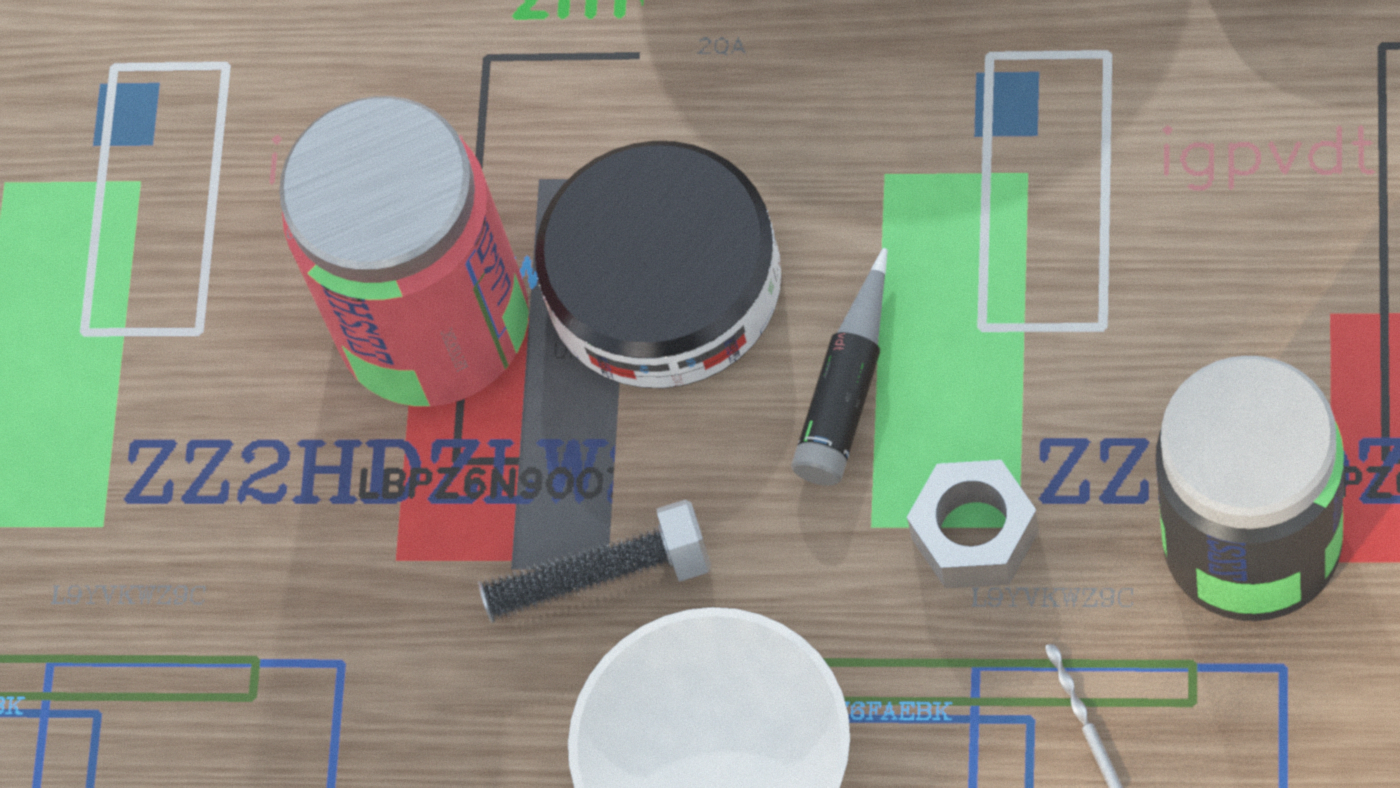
the jar at (x=1250, y=488) depth from viewpoint:
1.49 m
the spot at pixel (x=1285, y=176) depth from viewpoint:
1.64 m
the nut at (x=958, y=492) depth from viewpoint:
1.60 m
the can at (x=658, y=264) depth from viewpoint:
1.62 m
